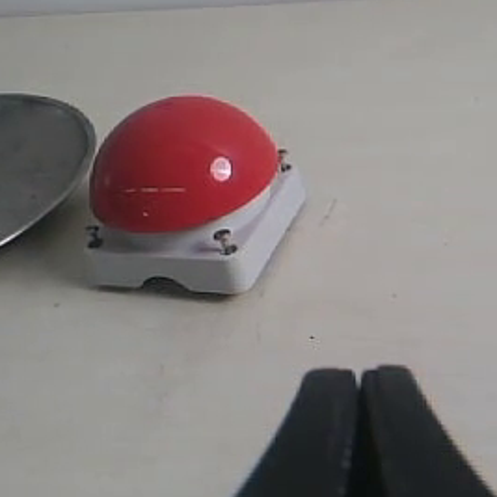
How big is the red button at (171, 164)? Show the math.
Real size ~ 8.5 cm
Opposite edges: (94, 164), (278, 164)
Size in the image = 278 - 94 = 184 px
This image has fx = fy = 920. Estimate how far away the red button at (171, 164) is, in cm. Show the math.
Distance = focal length * real size / size in the image = 920 * 8.5 / 184 = 42.5 cm
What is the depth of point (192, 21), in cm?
73.3
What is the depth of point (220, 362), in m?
0.389
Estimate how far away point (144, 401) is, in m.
0.376
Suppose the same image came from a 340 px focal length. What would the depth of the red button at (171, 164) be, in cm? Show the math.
Distance = focal length * real size / size in the image = 340 * 8.5 / 184 = 15.7 cm
